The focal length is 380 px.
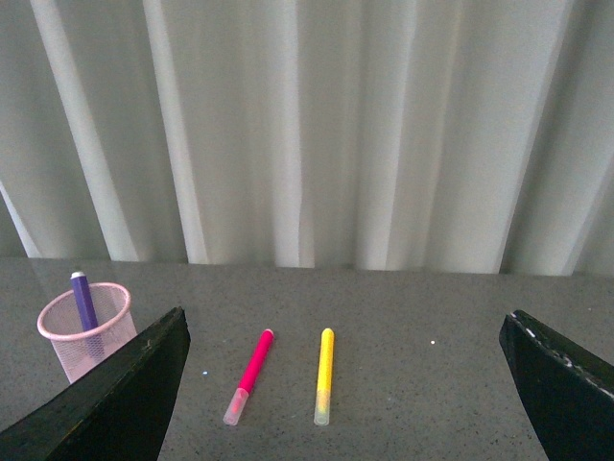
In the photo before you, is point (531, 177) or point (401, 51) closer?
point (401, 51)

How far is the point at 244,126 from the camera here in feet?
1.93

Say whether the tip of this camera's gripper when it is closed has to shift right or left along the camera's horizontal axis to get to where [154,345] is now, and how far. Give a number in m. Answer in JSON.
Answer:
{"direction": "left", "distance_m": 0.041}

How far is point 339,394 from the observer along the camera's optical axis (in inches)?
16.69

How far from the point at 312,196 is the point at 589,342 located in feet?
1.39

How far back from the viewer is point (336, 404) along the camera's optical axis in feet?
1.35

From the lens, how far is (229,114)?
22.31 inches

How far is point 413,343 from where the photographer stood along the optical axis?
493 millimetres

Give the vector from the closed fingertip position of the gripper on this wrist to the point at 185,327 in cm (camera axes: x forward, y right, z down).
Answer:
(0.0, -4.0, 0.2)

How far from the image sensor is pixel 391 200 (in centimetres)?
58.3

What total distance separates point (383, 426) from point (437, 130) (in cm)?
41.6

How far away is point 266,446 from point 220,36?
0.50 metres

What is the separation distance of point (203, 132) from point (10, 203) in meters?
0.36

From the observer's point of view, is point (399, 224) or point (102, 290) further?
point (399, 224)

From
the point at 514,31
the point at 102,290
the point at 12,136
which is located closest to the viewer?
the point at 102,290

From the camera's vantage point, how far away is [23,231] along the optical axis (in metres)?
0.66

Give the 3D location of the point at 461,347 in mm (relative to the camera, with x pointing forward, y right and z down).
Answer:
(485, 197, 143)

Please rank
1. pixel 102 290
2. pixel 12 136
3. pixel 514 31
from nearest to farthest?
pixel 102 290 → pixel 514 31 → pixel 12 136

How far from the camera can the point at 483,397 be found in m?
0.42

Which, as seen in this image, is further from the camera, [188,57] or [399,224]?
[399,224]

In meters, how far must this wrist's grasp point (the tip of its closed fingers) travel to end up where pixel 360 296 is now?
0.49

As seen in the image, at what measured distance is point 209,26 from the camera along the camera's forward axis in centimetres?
49.4

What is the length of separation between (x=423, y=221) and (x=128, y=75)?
1.682 feet

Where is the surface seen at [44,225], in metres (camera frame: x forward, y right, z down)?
(0.664, -0.461, -0.017)

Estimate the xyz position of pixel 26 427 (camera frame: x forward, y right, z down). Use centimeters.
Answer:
(6.1, -4.5, 3.1)

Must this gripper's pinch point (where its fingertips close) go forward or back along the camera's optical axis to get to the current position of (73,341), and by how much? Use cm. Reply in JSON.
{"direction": "forward", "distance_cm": 25.7}

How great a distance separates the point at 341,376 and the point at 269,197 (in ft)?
1.04
